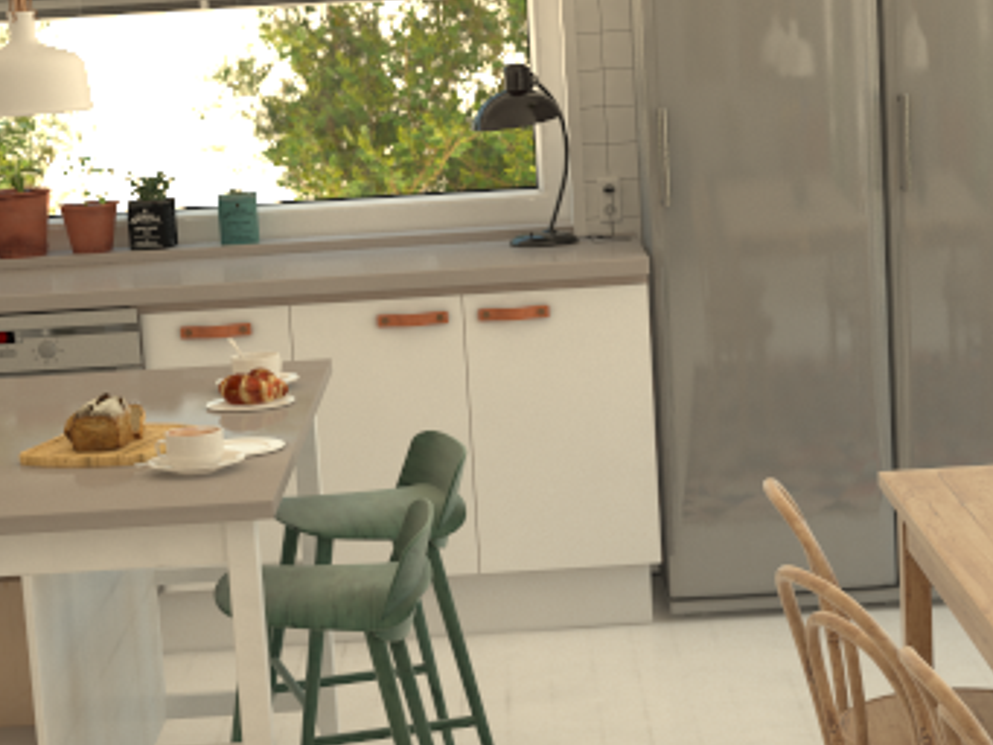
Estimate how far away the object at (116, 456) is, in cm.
445.0
